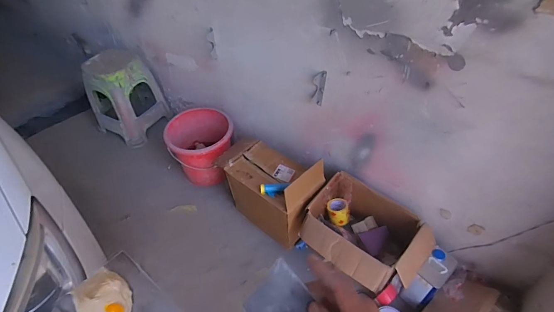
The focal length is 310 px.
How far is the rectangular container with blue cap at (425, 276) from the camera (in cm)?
132.0
